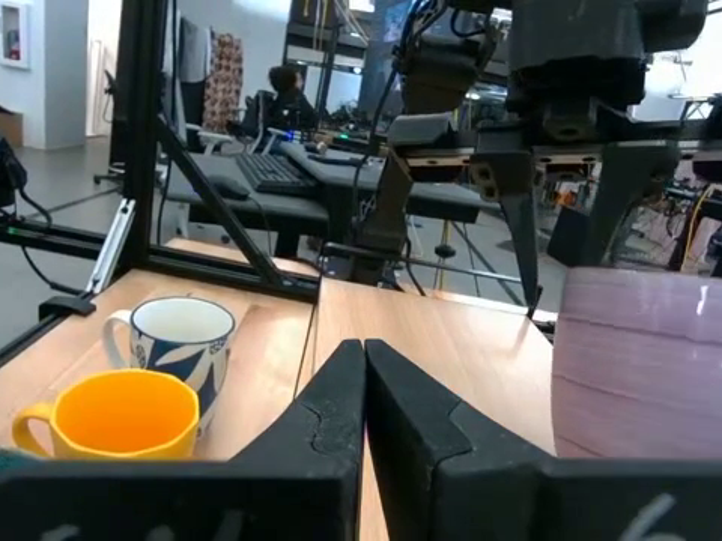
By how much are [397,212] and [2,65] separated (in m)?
5.17

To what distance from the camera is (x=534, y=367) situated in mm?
374

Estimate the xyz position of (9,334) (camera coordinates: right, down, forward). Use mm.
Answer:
(-390, 71, 507)

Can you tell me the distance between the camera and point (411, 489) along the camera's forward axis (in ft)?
0.23

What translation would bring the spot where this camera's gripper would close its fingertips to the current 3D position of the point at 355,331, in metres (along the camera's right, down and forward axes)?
(-0.006, 0.026, 0.254)

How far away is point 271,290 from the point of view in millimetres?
776

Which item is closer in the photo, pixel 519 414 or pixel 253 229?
pixel 519 414

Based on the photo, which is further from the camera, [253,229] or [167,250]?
[253,229]

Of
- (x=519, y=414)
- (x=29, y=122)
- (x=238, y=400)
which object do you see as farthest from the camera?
(x=29, y=122)

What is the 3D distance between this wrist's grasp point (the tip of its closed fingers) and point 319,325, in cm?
25.7

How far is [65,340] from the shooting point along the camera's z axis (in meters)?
0.52

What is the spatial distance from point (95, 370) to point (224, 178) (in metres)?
0.65

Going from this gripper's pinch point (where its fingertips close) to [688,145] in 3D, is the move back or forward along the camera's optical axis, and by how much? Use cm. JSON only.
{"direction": "forward", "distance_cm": 12.2}

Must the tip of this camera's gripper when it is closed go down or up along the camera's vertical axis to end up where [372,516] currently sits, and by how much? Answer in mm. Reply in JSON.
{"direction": "down", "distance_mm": 85}

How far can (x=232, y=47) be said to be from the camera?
13.737 ft

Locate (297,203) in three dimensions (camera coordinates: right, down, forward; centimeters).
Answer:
(-15.3, -15.7, 114.0)

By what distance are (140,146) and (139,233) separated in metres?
0.14

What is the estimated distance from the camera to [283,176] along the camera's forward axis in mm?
1232

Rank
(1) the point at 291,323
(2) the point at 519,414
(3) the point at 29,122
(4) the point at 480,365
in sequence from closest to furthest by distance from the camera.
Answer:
(2) the point at 519,414, (4) the point at 480,365, (1) the point at 291,323, (3) the point at 29,122

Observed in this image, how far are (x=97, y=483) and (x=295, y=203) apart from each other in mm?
1126

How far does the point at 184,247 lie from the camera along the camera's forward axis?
2.909 ft

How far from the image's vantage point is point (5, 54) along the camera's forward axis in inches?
164.19

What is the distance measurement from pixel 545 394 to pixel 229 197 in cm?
86.6

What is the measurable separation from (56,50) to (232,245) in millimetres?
4677

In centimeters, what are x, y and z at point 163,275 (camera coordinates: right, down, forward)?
(-31.7, 0.8, 75.5)

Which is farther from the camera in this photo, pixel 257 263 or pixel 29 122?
pixel 29 122

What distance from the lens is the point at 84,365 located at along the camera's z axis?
0.49 m
